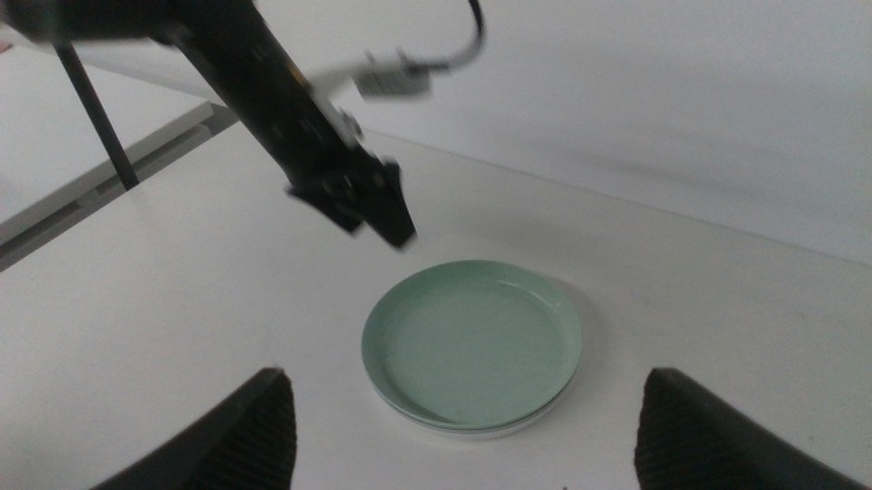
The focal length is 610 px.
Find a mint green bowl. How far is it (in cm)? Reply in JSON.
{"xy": [470, 345], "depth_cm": 54.2}
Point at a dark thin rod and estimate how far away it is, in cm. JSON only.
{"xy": [123, 162], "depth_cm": 79.3}
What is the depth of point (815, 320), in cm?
52.5
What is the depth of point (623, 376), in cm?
50.5
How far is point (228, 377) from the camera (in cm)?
54.9
